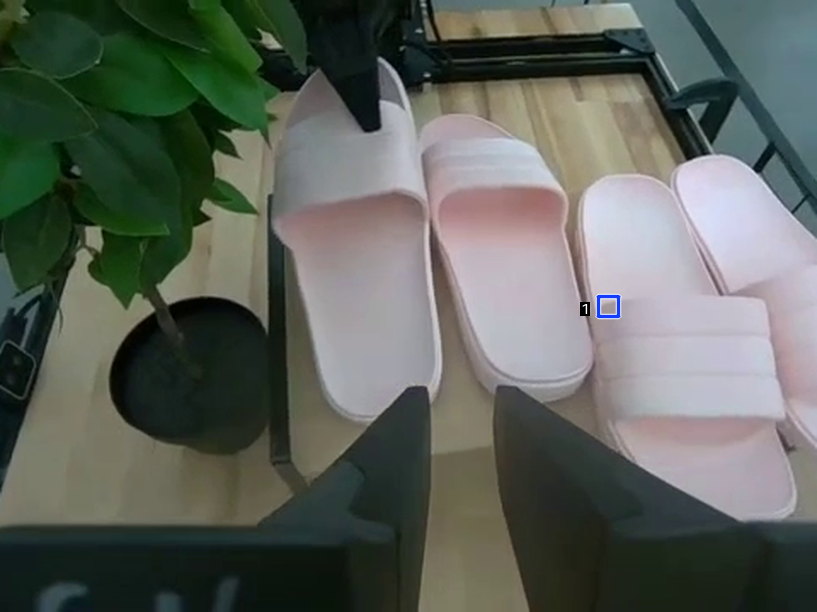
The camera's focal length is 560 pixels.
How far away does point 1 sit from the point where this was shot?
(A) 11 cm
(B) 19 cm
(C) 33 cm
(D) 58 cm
C
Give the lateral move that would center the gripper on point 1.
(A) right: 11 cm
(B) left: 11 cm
A
